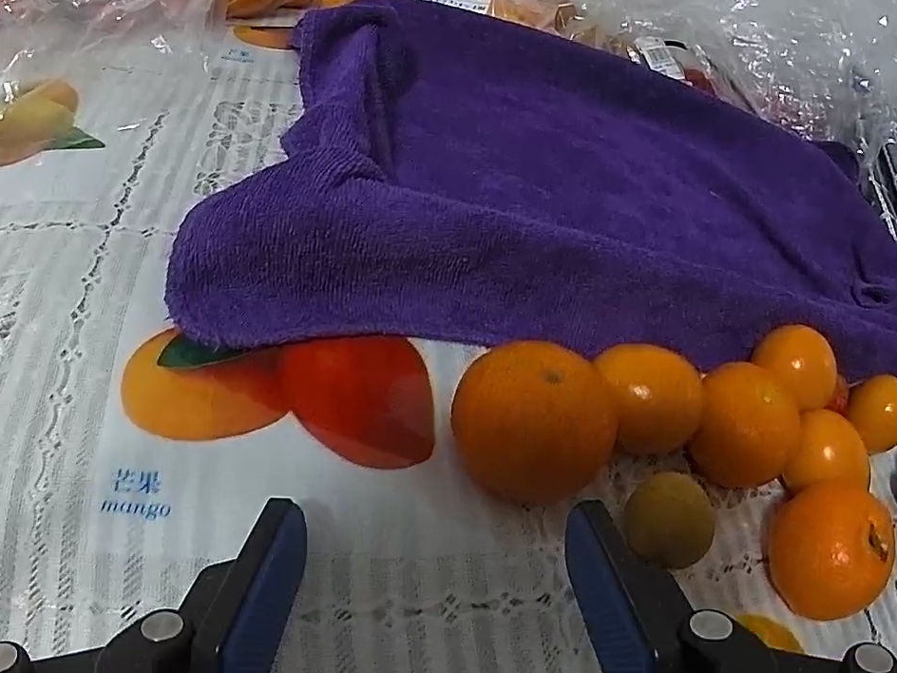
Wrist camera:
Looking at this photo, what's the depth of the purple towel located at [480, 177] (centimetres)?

about 23.1cm

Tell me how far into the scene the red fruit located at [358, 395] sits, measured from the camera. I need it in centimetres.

about 15.3cm

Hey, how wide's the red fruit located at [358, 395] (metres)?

about 0.038m

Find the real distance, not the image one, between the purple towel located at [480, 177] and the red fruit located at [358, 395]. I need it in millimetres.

about 121mm

